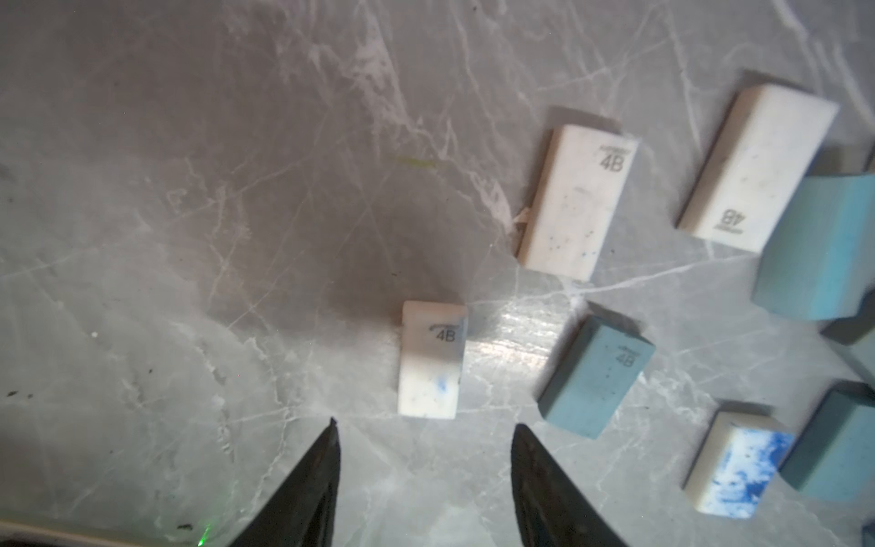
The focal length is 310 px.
Q: What's the real length of the small white eraser seen at (432, 360), longest dimension in centimetres?
A: Estimated 4.5 centimeters.
Q: Let me know the depth of the small white eraser seen at (432, 360). Answer in centimetres.
A: It's roughly 11.7 centimeters from the lens.
Q: How broad is the small white eraser seen at (432, 360) in centimetres?
A: That'd be about 2.4 centimeters.
